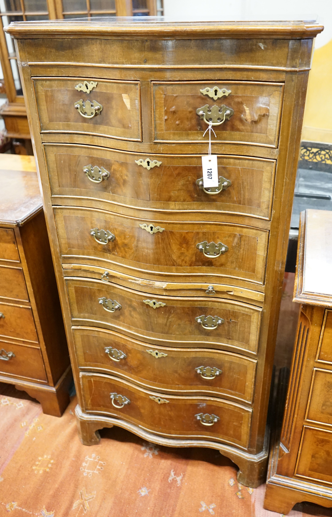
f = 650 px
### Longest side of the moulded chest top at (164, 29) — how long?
2.4 feet

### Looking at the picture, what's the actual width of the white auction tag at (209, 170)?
0.1 feet

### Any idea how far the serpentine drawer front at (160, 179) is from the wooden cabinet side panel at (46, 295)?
2.4 feet

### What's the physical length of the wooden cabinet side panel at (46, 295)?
1.7 feet

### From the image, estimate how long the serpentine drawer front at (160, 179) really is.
1.8 feet

